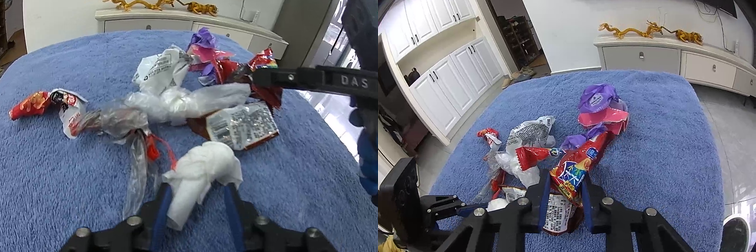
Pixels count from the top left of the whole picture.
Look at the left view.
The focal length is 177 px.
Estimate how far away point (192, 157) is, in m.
0.13
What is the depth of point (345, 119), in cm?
166.1
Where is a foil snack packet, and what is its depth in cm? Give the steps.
Pixel: (241, 125)
Edges: (228, 108), (239, 150)
Span in the image = √((239 − 228)² + (150 − 108)²) = 43 px
Real span ≈ 4.0 cm
Distance from the camera = focal length × real span / span in the image = 177 × 4.0 / 43 = 16.5 cm
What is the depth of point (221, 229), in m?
0.12
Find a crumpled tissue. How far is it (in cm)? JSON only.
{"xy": [203, 174], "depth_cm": 12.0}
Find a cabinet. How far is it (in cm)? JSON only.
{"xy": [172, 23], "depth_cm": 95.2}
